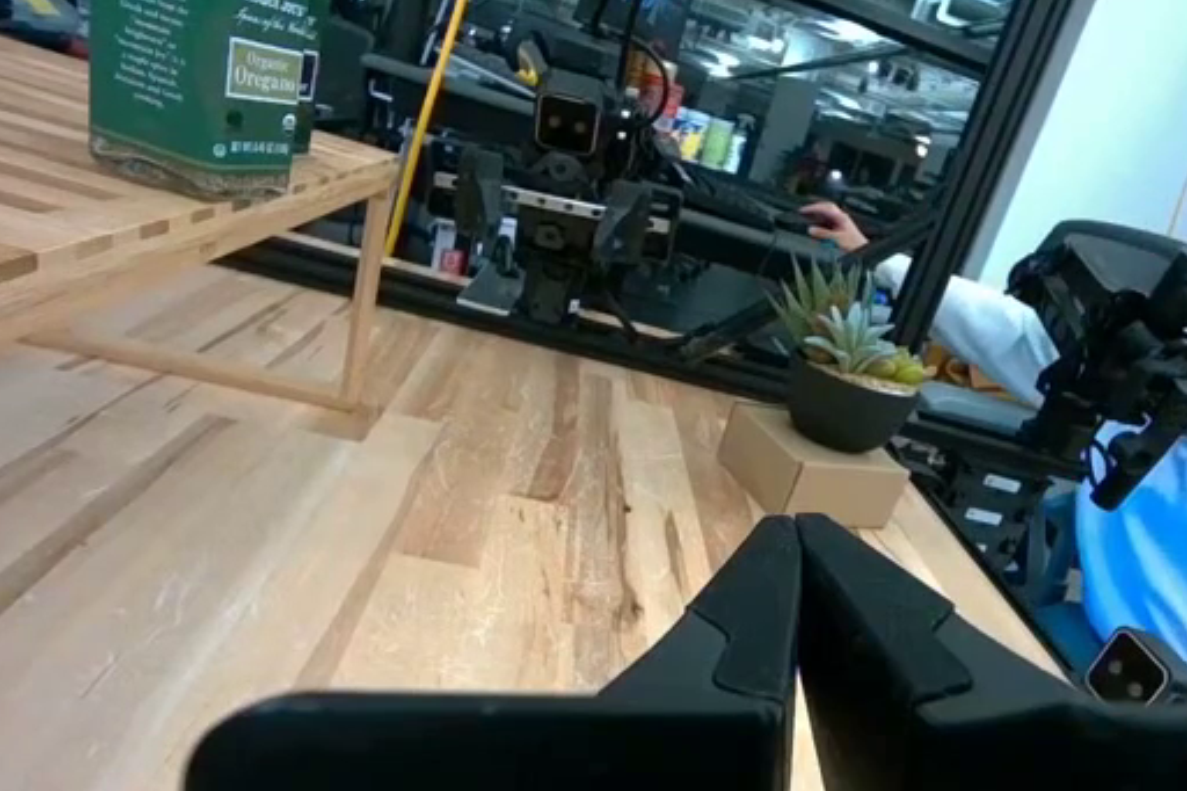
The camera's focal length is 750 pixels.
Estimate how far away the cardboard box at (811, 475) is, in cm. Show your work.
Actual size ≈ 13.9 cm
Edge pixels: (725, 438), (893, 510)
Size in the image = √((893 − 725)² + (510 − 438)²) = 183 px
Depth = focal length × actual size / size in the image = 750 × 13.9 / 183 = 57.0 cm
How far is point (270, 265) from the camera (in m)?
0.698
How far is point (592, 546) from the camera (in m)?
0.442
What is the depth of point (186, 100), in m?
0.240
